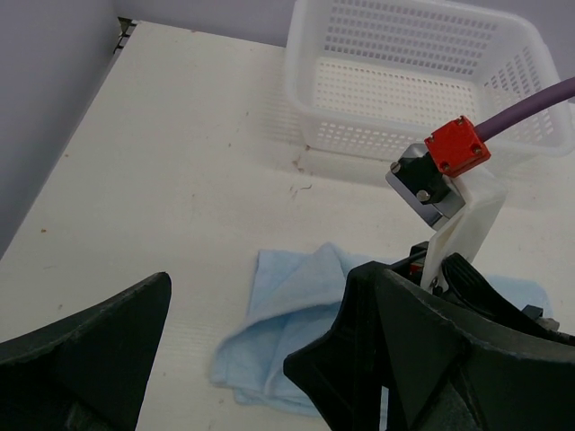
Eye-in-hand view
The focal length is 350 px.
> The spot at pixel (230,53) is how far from the camera?
around 0.558 m
> Could you estimate how far the spot at pixel (461,50) is from the camera?
around 0.543 m
> Distance of the spot at pixel (223,49) from the lens?
around 0.560 m
> how far is it the spot at pixel (461,50) to the spot at pixel (223,49)
around 0.377 m
